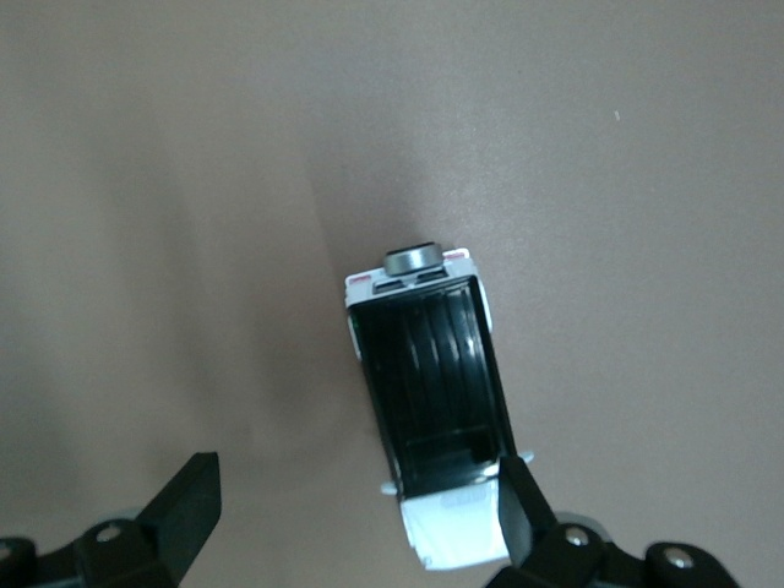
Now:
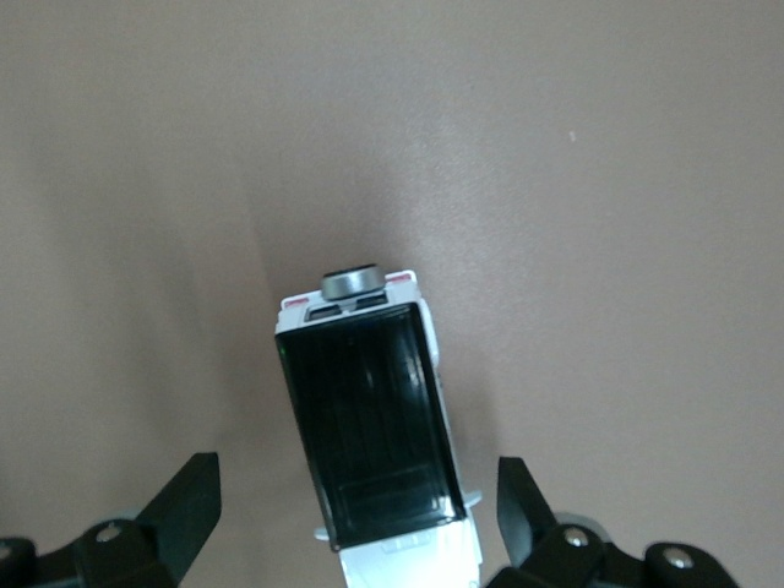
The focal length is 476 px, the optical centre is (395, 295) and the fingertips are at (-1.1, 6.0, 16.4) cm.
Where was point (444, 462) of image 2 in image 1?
[501, 423]
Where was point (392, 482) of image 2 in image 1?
[454, 439]
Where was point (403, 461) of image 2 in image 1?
[463, 421]
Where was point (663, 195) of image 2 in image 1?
[707, 170]
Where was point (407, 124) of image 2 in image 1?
[458, 109]
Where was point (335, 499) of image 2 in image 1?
[402, 453]
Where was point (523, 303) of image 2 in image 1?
[569, 276]
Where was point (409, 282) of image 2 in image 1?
[464, 258]
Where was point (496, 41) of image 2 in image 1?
[543, 26]
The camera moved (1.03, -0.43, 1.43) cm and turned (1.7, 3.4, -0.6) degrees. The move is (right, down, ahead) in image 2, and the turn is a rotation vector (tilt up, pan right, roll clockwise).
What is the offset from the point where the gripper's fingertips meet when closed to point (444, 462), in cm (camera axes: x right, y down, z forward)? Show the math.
Match in image 1: (501, 423)
Lens distortion: small
With the camera's turn undone = (501, 423) rotated by (-1.7, -3.4, 0.6) degrees = (471, 438)
Disparity in x = 471 − 444 = 27 px
Pixels from centre = 471 − 395 = 76 px
Depth = (focal length × move right − pixels from centre × move ahead) ÷ disparity = (476 × 1.03 − 76 × 1.43) ÷ 27 = (490.28 − 108.68) ÷ 27 = 381.6 ÷ 27 = 14.1 cm
Right of the camera = (x − centre x) × depth ÷ focal length = (444 − 395) × 14.1 ÷ 476 = 1.5 cm
Down from the camera = (y − centre y) × depth ÷ focal length = (462 − 295) × 14.1 ÷ 476 = 4.9 cm
Offset = (right, down, depth) − fingertips = (1.5, 4.9, 14.1) − (-1.1, 6.0, 16.4) = (2.6, -1.1, -2.3) cm
Between the fingers? maybe
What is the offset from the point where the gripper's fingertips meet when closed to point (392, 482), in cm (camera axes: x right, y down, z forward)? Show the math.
Match in image 1: (454, 439)
Lens distortion: small
With the camera's turn undone = (454, 439) rotated by (-1.7, -3.4, 0.6) degrees = (424, 454)
Disparity in x = 424 − 392 = 32 px
Pixels from centre = 424 − 395 = 29 px
Depth = (focal length × move right − pixels from centre × move ahead) ÷ disparity = (476 × 1.03 − 29 × 1.43) ÷ 32 = (490.28 − 41.47) ÷ 32 = 448.81 ÷ 32 = 14.0 cm
Right of the camera = (x − centre x) × depth ÷ focal length = (392 − 395) × 14.0 ÷ 476 = -0.1 cm
Down from the camera = (y − centre y) × depth ÷ focal length = (482 − 295) × 14.0 ÷ 476 = 5.5 cm
Offset = (right, down, depth) − fingertips = (-0.1, 5.5, 14.0) − (-1.1, 6.0, 16.4) = (1.0, -0.5, -2.4) cm
Between the fingers? yes
